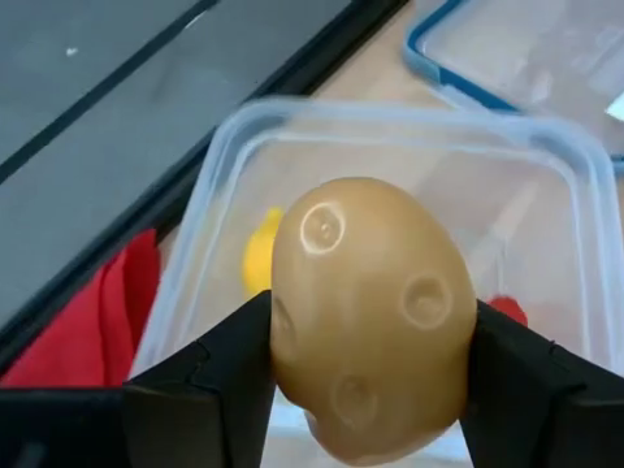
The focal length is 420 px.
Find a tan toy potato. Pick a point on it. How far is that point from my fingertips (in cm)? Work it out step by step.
Where the fingertips would meet: pixel (362, 311), depth ≈ 11.0 cm
Tan toy potato: pixel (373, 319), depth ≈ 7.3 cm
Ahead = object depth - fingertip depth = 7.3 - 11.0 = -3.7 cm
Right of the fingertips ≈ -0.1 cm
Down from the fingertips ≈ -0.5 cm
Total distance = √(ahead² + right² + down²) = √((-3.7)² + (-0.1)² + (-0.5)²) = 3.7 cm
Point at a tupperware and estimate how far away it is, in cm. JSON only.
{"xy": [508, 174], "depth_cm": 24.6}
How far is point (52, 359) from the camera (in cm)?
20.6
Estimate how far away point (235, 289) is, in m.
0.232
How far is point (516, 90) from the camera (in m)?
0.267
